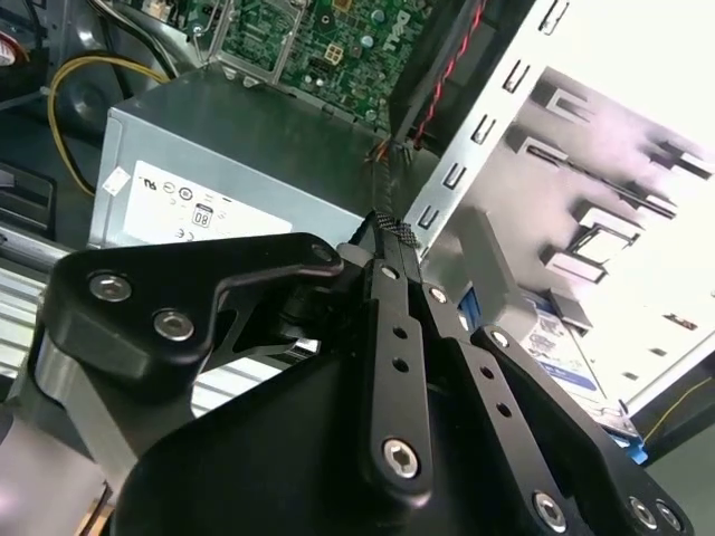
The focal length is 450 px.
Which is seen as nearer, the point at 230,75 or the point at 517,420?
the point at 517,420

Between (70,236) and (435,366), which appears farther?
(70,236)

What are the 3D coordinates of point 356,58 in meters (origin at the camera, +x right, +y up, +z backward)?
(0.001, 0.143, -0.305)

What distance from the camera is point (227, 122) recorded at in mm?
236

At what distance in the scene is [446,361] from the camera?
10.2 cm

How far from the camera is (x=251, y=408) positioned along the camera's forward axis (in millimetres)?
69

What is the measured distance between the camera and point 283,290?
103 millimetres

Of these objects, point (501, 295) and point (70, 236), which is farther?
point (501, 295)

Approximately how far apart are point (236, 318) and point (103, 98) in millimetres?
325

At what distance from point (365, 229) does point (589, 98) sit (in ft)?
0.850

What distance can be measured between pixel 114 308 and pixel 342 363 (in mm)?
42

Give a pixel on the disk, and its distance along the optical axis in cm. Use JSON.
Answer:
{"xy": [561, 350], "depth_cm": 34.7}

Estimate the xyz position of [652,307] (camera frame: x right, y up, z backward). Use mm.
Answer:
(293, -41, -432)

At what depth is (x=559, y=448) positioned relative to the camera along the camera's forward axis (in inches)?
3.71

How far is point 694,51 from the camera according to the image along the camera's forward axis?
1.023 feet

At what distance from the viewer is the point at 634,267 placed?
40.8 centimetres

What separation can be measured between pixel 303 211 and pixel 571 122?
238 millimetres

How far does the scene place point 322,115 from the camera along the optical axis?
1.062 ft
